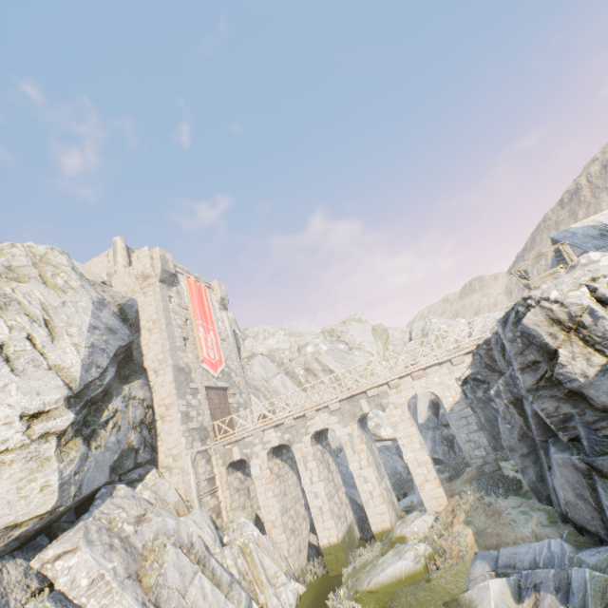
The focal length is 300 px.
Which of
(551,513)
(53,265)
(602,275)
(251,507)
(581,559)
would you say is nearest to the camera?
(602,275)

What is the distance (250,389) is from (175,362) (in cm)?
1114

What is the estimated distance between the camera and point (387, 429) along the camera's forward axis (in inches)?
1191

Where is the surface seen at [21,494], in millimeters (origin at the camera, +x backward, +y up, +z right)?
(-9969, -6246, -9268)

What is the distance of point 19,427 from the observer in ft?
35.1

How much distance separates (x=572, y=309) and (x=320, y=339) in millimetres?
31970

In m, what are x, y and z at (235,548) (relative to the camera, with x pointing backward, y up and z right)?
(-15.45, -12.43, -3.50)

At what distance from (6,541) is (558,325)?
17.7 meters

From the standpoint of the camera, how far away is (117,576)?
34.2ft

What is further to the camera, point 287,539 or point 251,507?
point 251,507

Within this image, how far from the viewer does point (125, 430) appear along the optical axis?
15.6m

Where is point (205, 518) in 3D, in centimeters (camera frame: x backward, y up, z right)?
(-1568, -1105, -507)

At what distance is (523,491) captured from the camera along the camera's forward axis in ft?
42.5

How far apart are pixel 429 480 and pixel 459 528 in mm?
3154

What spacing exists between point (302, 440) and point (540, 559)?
11.6 m

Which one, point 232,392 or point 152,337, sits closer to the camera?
point 152,337

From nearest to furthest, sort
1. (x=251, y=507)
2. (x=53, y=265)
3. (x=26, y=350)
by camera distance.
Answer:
(x=26, y=350), (x=53, y=265), (x=251, y=507)

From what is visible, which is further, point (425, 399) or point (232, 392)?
point (425, 399)

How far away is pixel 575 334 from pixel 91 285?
22.7 m

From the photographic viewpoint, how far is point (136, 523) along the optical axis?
41.0 ft

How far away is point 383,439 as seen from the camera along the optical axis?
2989cm

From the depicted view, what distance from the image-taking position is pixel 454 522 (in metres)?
13.3

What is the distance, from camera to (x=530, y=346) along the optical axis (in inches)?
376
